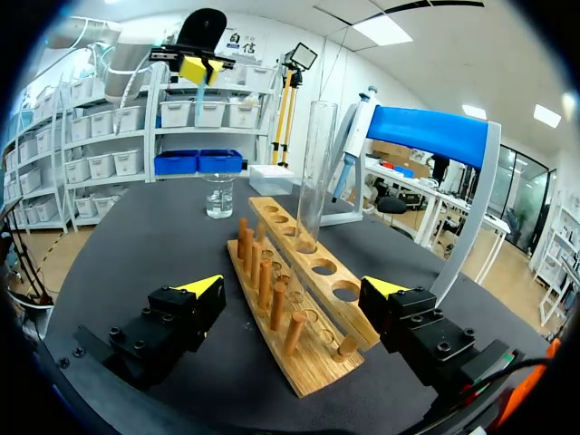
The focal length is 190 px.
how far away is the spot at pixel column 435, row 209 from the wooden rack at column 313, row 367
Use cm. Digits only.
181.5
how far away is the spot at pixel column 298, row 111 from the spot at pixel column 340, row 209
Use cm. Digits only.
224.6
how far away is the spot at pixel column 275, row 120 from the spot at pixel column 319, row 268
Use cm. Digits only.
174.5
